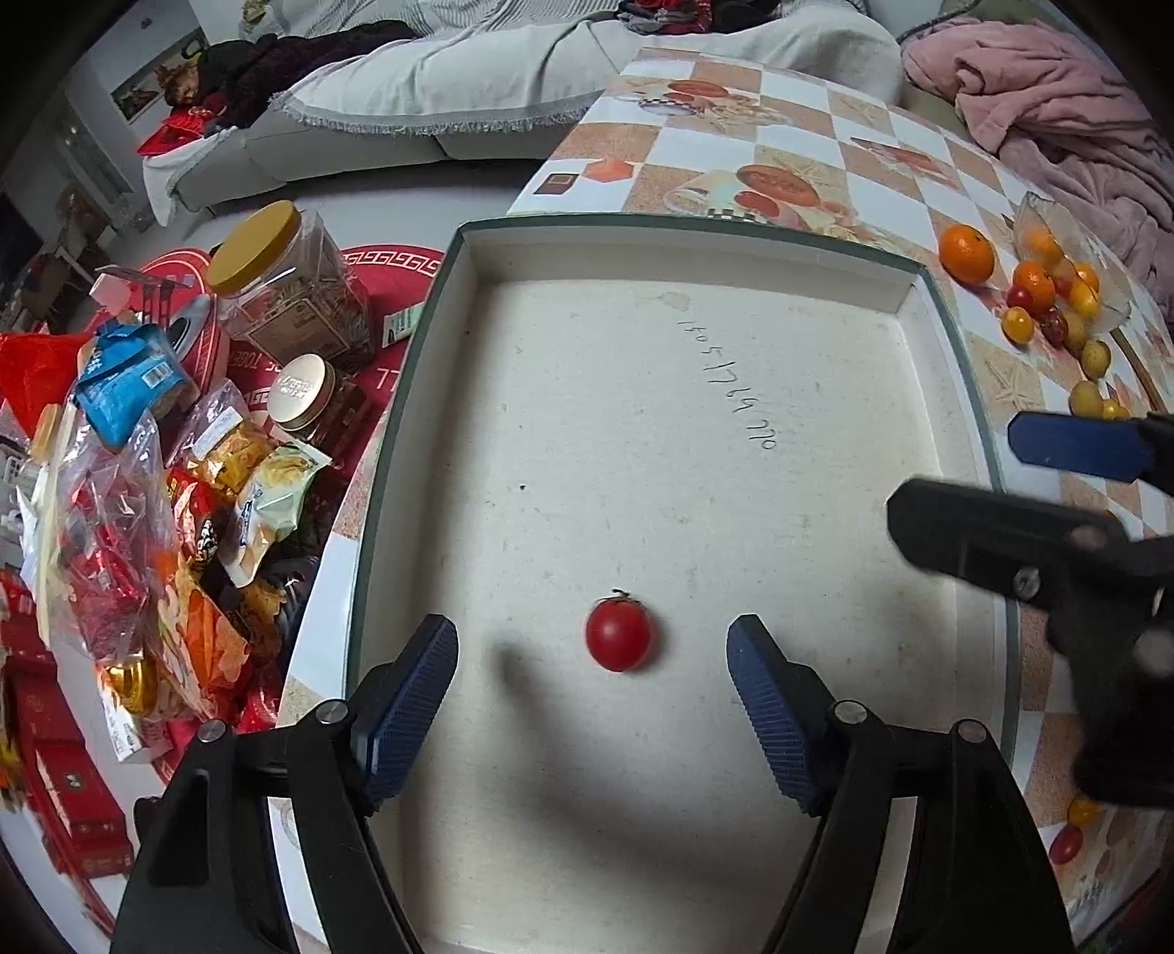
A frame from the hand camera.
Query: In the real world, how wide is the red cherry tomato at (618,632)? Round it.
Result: approximately 2 centimeters
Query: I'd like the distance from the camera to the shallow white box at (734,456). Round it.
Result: approximately 15 centimeters
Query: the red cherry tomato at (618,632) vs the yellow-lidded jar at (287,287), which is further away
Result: the yellow-lidded jar
